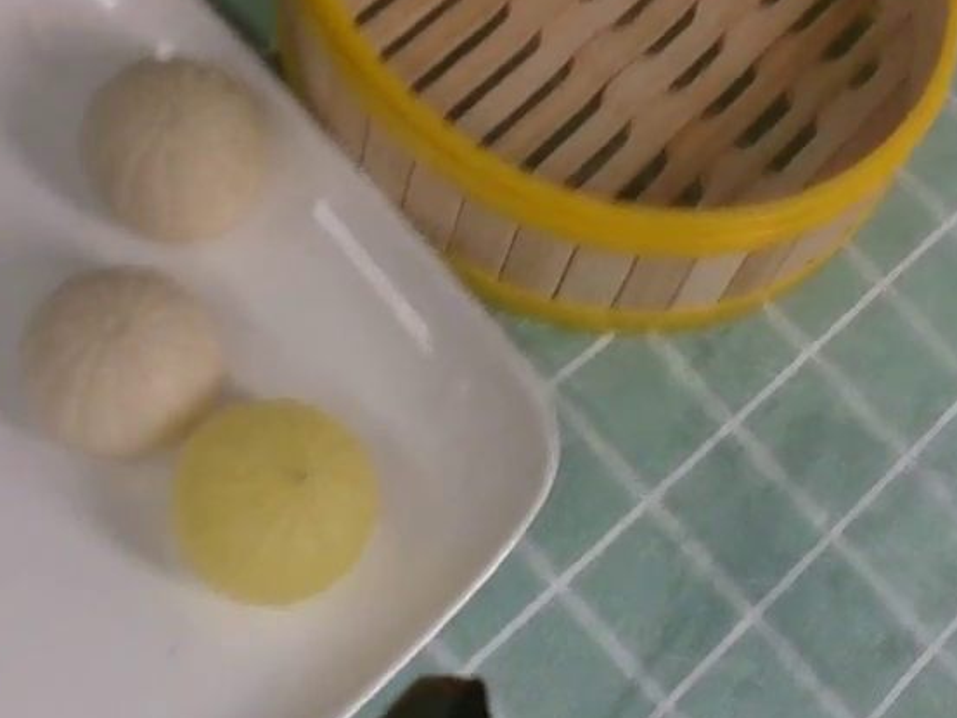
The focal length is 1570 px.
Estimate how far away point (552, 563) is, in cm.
48.1
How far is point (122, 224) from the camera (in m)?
0.478
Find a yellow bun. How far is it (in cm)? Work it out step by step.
Position in the image: (276, 487)
Endpoints: (173, 508), (378, 496)
Apparent size = sqrt((378 - 173)^2 + (508 - 496)^2) = 205 px
Real size: about 5.4 cm
Distance from the camera = focal length * real size / apparent size = 1570 * 5.4 / 205 = 41.4 cm
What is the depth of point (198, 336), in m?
0.439
